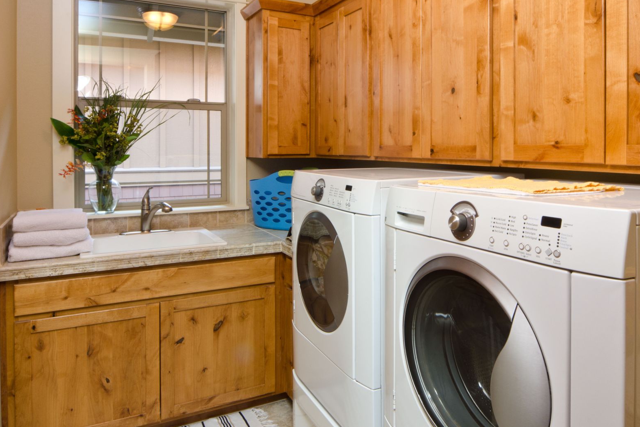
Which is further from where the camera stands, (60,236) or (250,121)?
(250,121)

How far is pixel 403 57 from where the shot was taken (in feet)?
7.18

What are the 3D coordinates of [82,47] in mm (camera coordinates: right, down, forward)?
(-1338, -939, 2832)

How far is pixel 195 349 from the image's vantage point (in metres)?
2.39

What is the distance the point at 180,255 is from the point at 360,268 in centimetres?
106

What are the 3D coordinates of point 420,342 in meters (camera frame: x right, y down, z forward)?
(0.27, 0.35, 1.33)

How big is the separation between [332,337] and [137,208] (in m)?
1.75

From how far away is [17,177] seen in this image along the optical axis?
8.53ft

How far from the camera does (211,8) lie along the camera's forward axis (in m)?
3.12

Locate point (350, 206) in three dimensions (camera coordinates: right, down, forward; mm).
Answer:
(102, -24, 1622)

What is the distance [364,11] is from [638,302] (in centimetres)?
203

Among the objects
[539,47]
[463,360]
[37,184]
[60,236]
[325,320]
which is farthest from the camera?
[37,184]

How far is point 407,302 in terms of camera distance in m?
1.35

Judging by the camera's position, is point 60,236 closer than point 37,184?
Yes

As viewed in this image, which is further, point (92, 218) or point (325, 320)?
point (92, 218)

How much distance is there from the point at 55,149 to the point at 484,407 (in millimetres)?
2465

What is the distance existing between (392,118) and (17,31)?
1939mm

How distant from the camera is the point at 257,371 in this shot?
254cm

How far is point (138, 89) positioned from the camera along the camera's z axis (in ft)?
9.80

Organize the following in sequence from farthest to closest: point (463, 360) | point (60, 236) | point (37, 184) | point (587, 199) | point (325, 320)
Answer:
point (37, 184)
point (60, 236)
point (325, 320)
point (463, 360)
point (587, 199)

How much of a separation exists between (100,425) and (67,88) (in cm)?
170

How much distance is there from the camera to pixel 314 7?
2.92 metres

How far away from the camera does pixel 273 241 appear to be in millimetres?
2582
